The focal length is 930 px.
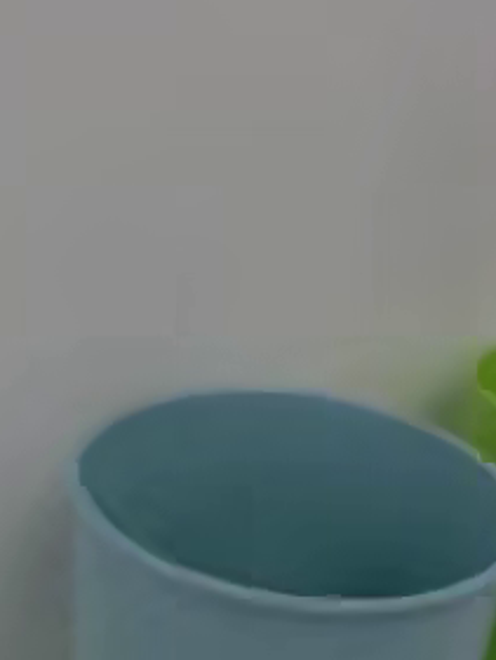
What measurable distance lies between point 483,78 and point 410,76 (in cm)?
4.8

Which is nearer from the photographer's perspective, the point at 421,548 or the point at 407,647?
the point at 407,647

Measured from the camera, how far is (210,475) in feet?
1.35

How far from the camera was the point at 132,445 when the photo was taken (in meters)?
0.38

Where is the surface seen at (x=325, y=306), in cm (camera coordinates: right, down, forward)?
(3.9, -1.2, 46.1)

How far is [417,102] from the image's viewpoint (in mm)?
451

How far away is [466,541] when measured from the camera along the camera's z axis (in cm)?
36.9

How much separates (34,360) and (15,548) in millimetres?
89

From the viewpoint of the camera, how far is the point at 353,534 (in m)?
0.42

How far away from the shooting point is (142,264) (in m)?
0.40

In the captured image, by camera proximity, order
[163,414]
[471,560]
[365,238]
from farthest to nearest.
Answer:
[365,238], [163,414], [471,560]

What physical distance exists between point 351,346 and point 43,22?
221mm

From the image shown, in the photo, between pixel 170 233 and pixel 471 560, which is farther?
pixel 170 233

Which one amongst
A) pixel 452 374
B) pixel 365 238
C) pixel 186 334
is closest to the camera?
pixel 186 334

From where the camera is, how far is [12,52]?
1.145 ft

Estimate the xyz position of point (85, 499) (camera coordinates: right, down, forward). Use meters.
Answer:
(-0.053, 0.056, 0.307)

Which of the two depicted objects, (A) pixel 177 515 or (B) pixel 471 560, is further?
(A) pixel 177 515

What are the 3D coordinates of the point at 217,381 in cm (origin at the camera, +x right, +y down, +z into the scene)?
(-1.4, 2.5, 44.3)

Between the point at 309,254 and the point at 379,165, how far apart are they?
5.7 cm

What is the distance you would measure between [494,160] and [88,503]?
29.9 centimetres

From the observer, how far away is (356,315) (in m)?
0.47

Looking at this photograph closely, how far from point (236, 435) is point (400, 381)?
12.9cm

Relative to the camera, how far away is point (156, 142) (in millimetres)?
389
